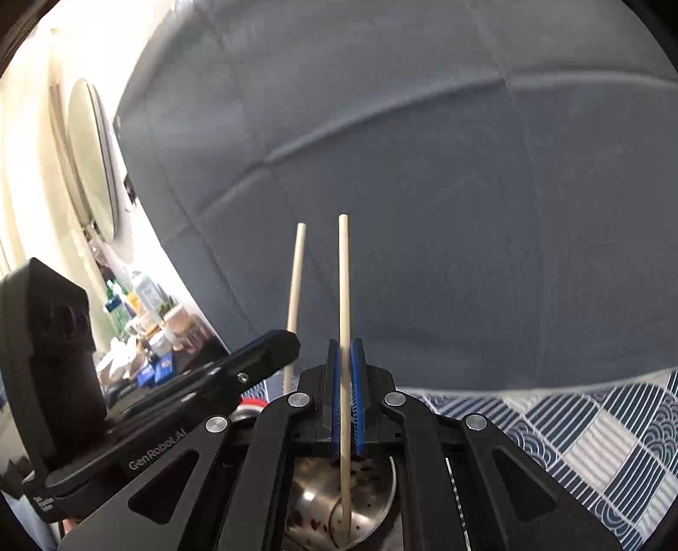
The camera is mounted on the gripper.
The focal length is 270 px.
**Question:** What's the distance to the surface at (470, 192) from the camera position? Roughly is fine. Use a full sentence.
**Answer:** The estimated depth of the surface at (470, 192) from the camera is 16cm.

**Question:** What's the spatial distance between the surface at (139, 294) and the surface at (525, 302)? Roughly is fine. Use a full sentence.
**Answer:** A string stretched from the surface at (139, 294) to the surface at (525, 302) would measure 77cm.

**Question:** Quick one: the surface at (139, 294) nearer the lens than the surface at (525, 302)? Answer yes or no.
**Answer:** no

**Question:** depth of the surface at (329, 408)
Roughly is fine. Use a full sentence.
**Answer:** From the lens, the surface at (329, 408) is about 8cm away.

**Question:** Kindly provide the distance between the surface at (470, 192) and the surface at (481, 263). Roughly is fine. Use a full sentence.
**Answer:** A straight line from the surface at (470, 192) to the surface at (481, 263) would be 6cm long.

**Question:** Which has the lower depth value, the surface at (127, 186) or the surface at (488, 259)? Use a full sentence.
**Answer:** Depth-wise, of the surface at (127, 186) and the surface at (488, 259), the nearer is the surface at (488, 259).

